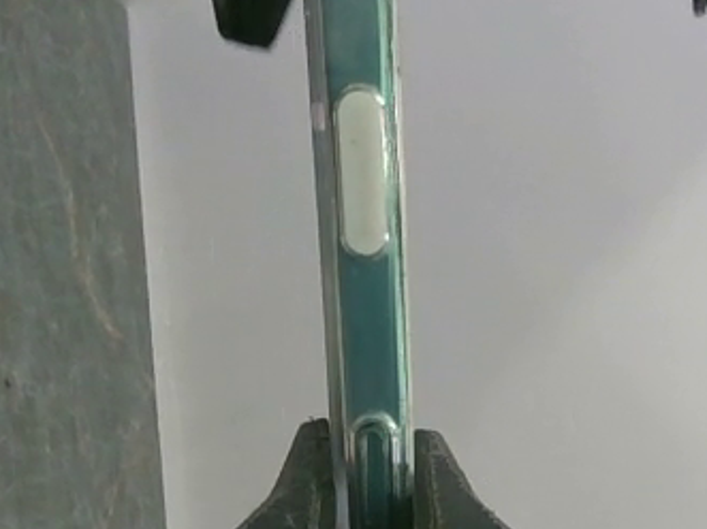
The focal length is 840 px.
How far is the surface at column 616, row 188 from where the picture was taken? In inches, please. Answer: 28.0 inches
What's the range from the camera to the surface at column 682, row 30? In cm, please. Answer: 73.5 centimetres
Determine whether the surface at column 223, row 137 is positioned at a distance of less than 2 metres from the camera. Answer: yes
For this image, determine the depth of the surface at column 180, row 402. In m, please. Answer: 0.744 metres
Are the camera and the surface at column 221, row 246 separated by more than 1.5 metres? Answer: no
